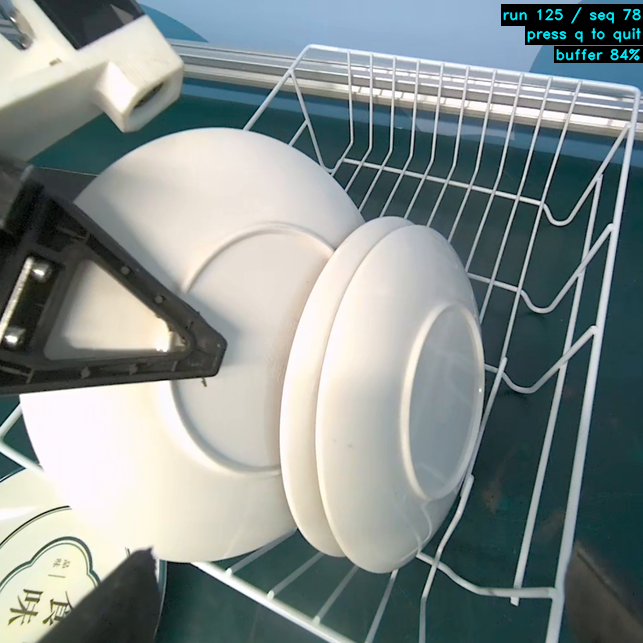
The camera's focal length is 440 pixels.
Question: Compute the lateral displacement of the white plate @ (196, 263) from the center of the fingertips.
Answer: 2.4in left

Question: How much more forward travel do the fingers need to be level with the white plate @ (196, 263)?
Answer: Roughly 4.2in

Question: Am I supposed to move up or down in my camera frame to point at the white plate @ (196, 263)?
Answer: Up

